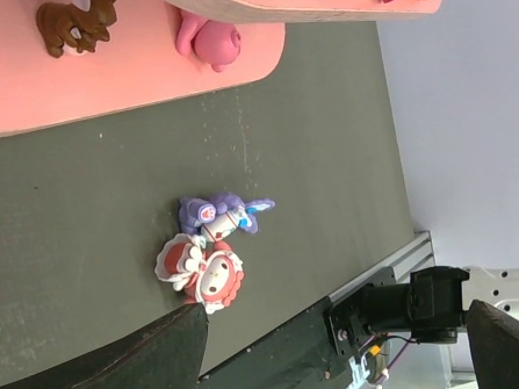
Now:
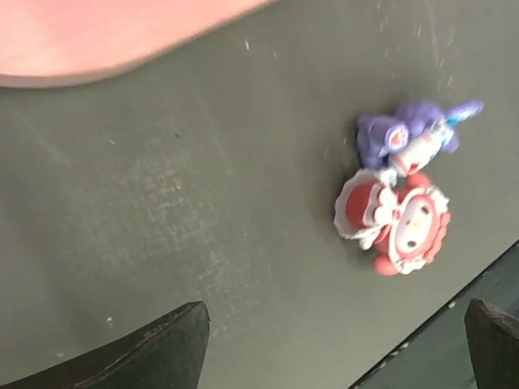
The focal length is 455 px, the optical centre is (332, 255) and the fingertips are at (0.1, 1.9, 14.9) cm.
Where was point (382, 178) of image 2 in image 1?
[194, 240]
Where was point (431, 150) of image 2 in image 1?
[232, 225]
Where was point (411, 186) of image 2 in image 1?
[216, 249]
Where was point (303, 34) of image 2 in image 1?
[145, 135]
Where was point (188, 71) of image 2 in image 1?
[52, 145]
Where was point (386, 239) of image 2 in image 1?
[193, 285]
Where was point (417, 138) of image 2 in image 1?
[222, 215]
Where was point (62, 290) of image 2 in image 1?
out of view
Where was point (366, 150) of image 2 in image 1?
[185, 221]
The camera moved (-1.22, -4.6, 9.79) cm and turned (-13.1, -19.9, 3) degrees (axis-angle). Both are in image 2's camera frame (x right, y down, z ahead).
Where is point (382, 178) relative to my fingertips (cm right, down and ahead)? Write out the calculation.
In image 1: (194, 240)
Lens distortion: small
Corrected for the turn = (194, 240) rotated by (13.1, 19.9, -3) degrees = (352, 138)
Parallax in y = 138 - 178 = -40 px
Pixels from centre = 138 - 255 = -117 px
Depth = (focal length * move down - pixels from centre * move ahead) / parallax = (455 * (-4.6) - (-117) * 9.79) / (-40) = (-2093 - (-1145.43)) / (-40) = -947.57 / (-40) = 23.7 cm
Right of the camera = (x - centre x) * depth / focal length = (382 - 332) * 23.7 / 455 = 2.6 cm
Down from the camera = (y - centre y) * depth / focal length = (178 - 255) * 23.7 / 455 = -4.0 cm
Offset = (right, down, depth) - fingertips = (2.6, -4.0, 23.7) - (0.1, 1.9, 14.9) = (2.5, -5.9, 8.8) cm
Would the fingertips close on that exact spot? no
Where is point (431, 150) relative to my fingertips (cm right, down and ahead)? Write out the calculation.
In image 1: (232, 225)
Lens distortion: small
Corrected for the turn = (232, 225) rotated by (13.1, 19.9, -3) degrees = (387, 119)
Parallax in x = 387 - 431 = -44 px
Pixels from centre = 387 - 332 = 55 px
Depth = (focal length * move right - pixels from centre * move ahead) / parallax = (455 * (-1.22) - 55 * 9.79) / (-44) = (-555.1 - 538.45) / (-44) = -1093.55 / (-44) = 24.9 cm
Right of the camera = (x - centre x) * depth / focal length = (431 - 332) * 24.9 / 455 = 5.4 cm
Down from the camera = (y - centre y) * depth / focal length = (150 - 255) * 24.9 / 455 = -5.7 cm
Offset = (right, down, depth) - fingertips = (5.4, -5.7, 24.9) - (0.1, 1.9, 14.9) = (5.3, -7.6, 10.0) cm
Would the fingertips close on that exact spot? no
